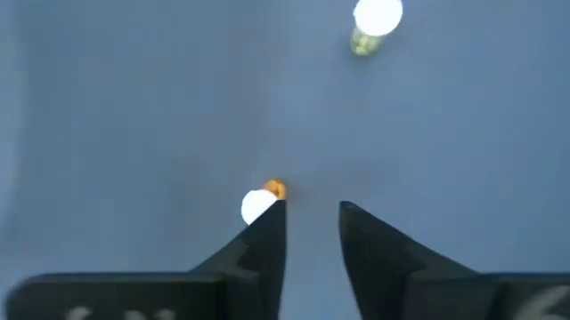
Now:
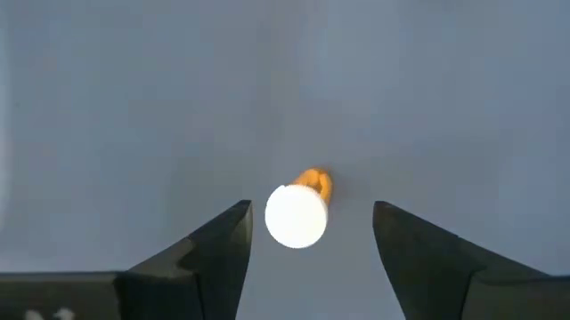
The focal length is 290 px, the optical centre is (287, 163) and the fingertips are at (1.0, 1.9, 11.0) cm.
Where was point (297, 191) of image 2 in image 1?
[262, 194]
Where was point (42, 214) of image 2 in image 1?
[47, 213]
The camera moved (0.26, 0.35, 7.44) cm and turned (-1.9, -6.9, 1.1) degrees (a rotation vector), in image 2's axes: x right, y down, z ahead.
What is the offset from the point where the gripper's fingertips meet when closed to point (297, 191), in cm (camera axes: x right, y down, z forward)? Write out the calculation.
Same point in image 1: (262, 194)
Lens distortion: small
Corrected for the turn = (262, 194) rotated by (1.9, 6.9, -1.1) degrees = (298, 184)
Disparity in y = 184 - 191 = -7 px, too small to triangulate
Depth by eye ≈ 11.5 cm
Right of the camera = (x - centre x) × depth / focal length = (297 - 287) × 11.5 / 290 = 0.4 cm
Down from the camera = (y - centre y) × depth / focal length = (191 - 163) × 11.5 / 290 = 1.1 cm
Offset = (right, down, depth) - fingertips = (0.4, 1.1, 11.5) - (1.0, 1.9, 11.0) = (-0.6, -0.8, 0.5) cm
Is that point where the fingertips would close? maybe
